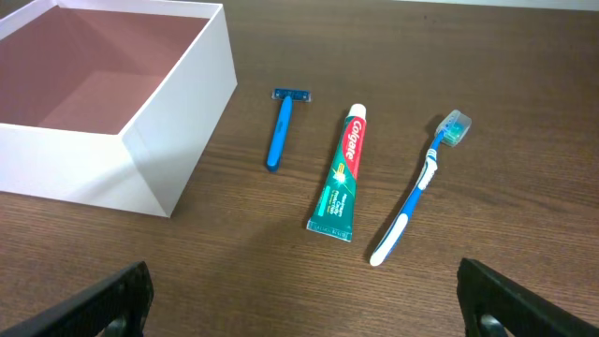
[request] To widen the gap between the blue razor at x=279, y=131 and the toothbrush at x=417, y=191 by nudging only the toothbrush at x=417, y=191, which side of the toothbrush at x=417, y=191 do you touch, left or right, in the camera's view?
[reply] left
[request] If the two objects switched spots, which would shift right in the camera's view, the blue razor at x=279, y=131 or the toothbrush at x=417, y=191?
[reply] the blue razor
